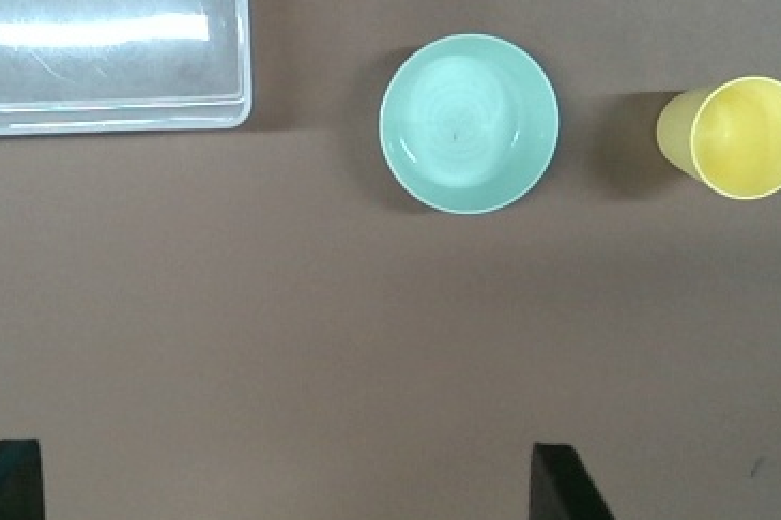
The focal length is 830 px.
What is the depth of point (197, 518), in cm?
63.1
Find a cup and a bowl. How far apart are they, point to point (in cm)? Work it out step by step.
Cup: at (739, 138), depth ≈ 56.7 cm
Bowl: at (471, 108), depth ≈ 59.4 cm
Offset in the image plane ≈ 18.1 cm
Depth offset = 59.4 − 56.7 = 2.7 cm
Straight-line distance = √(offset in the image plane² + depth offset²) = √(18.1² + 2.7²) = 18.3 cm
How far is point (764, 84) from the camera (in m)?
0.521
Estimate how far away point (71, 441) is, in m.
0.622
